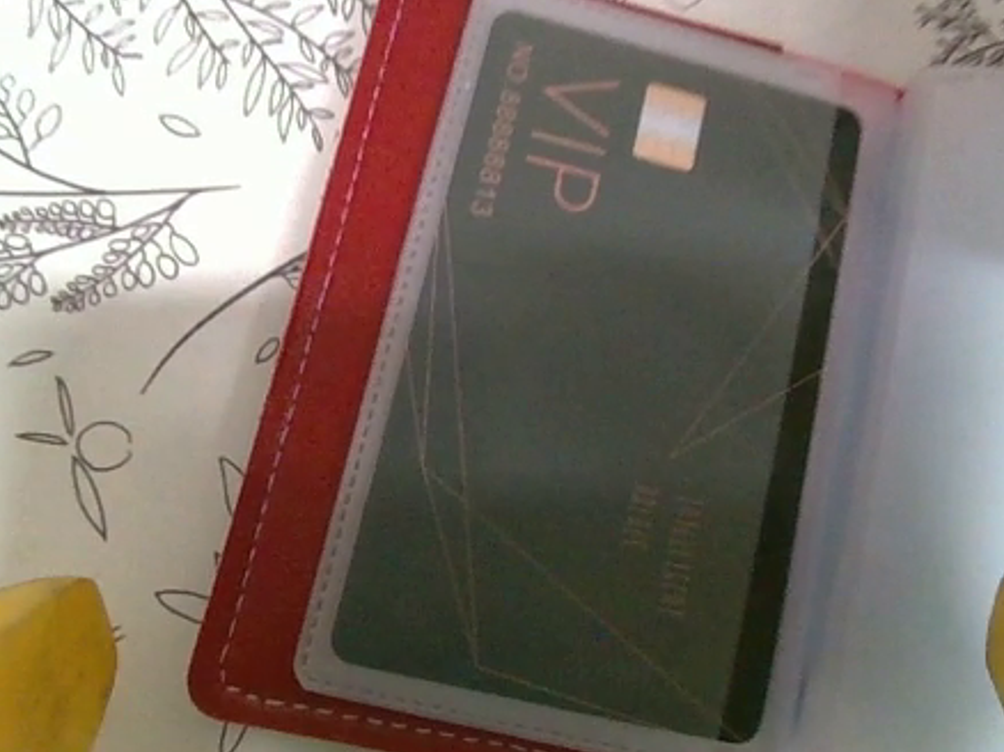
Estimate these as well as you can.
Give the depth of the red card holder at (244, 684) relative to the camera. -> 0.108 m
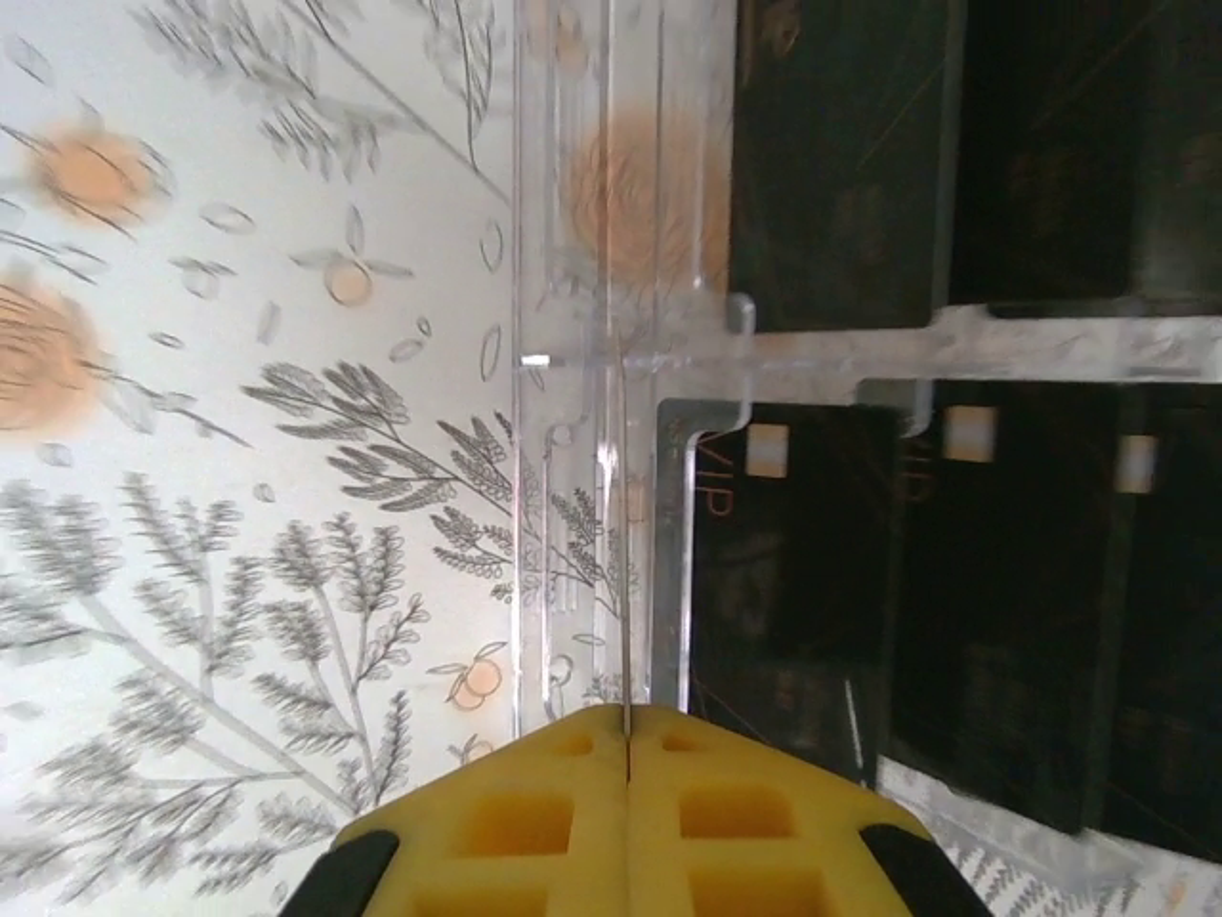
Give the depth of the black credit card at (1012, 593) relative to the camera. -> 0.145 m
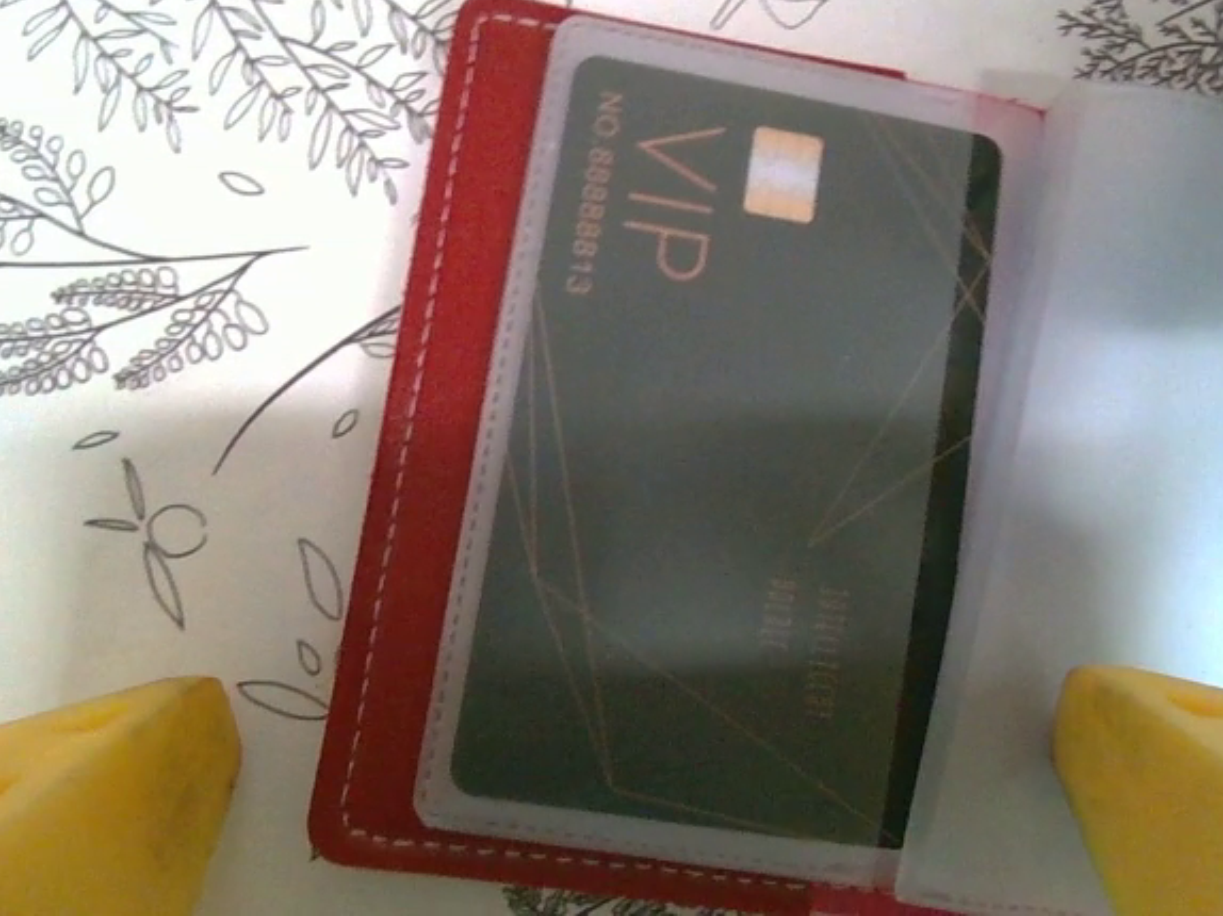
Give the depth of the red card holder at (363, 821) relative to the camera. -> 0.093 m
